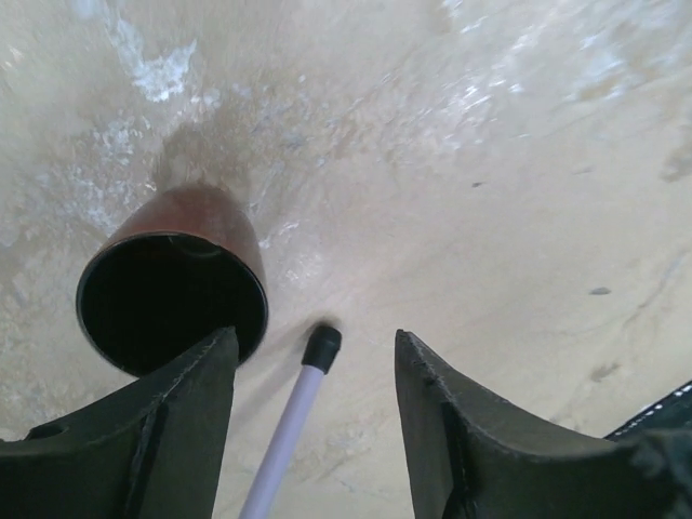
In the actual world, pixel 528,249 is how far from pixel 494,97? Answer in a sentence.
Answer:
Pixel 528,249 and pixel 494,97 are 9.6 cm apart.
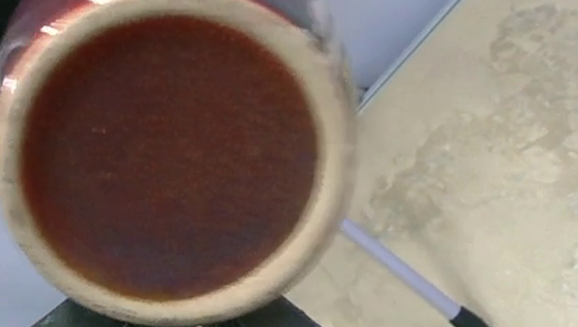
In the actual world, pixel 342,6 is how far from pixel 200,235? Answer in a sentence.
Answer:
Pixel 342,6 and pixel 200,235 are 69.3 cm apart.
